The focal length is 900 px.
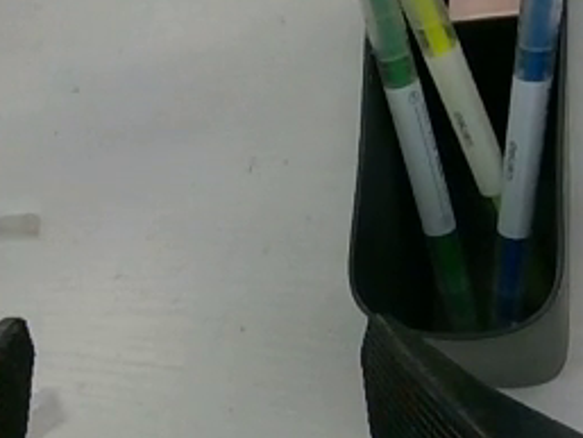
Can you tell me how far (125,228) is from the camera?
37.3cm

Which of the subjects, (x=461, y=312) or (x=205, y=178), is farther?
(x=205, y=178)

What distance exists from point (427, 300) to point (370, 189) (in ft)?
0.190

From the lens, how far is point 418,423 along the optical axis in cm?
11.4

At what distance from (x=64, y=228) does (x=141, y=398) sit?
0.087 metres

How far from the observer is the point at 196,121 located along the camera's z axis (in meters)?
0.378

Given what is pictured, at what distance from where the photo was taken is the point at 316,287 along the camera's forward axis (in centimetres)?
33.6

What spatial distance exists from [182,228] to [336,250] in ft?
0.220

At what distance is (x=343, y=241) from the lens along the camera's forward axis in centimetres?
33.8

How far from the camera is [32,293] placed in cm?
37.8

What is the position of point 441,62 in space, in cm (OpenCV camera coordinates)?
(3.9, -4.2, 24.1)

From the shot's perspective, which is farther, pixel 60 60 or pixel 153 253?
pixel 60 60

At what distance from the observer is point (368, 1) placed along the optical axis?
0.781 feet

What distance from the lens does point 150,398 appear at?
1.126ft

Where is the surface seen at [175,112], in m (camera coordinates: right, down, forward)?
(-0.051, -0.046, 0.384)

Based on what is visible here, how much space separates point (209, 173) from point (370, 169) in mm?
137

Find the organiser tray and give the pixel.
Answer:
(459, 348)

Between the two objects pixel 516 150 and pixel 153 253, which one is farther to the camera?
pixel 153 253
